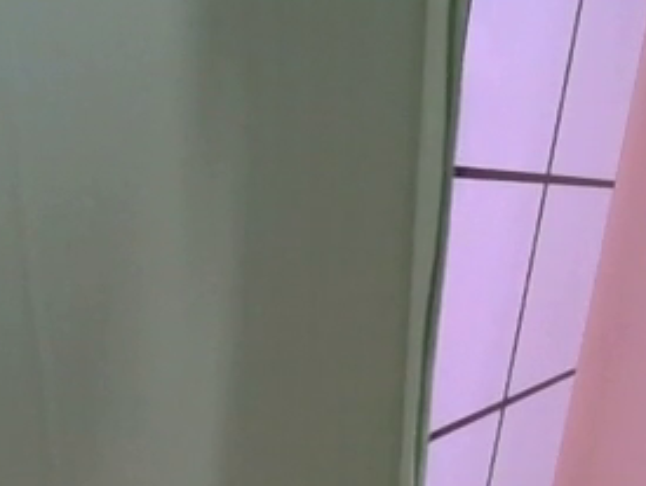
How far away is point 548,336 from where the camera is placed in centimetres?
43.4

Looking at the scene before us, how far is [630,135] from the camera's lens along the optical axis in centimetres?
48.2

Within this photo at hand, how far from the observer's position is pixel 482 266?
1.158 ft

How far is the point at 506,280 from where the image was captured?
0.377 m

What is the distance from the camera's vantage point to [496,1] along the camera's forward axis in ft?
1.038

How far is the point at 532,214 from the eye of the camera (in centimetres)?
38.4

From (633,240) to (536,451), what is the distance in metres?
0.129

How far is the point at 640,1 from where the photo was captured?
0.446m

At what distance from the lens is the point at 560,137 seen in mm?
394

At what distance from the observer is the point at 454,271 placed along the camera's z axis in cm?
33.3

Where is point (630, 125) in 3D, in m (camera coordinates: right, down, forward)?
(0.160, -0.061, 0.480)

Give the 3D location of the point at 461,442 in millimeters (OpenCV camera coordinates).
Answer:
(57, 81, 371)

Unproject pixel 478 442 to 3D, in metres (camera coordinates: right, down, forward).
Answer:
(0.066, 0.085, 0.386)
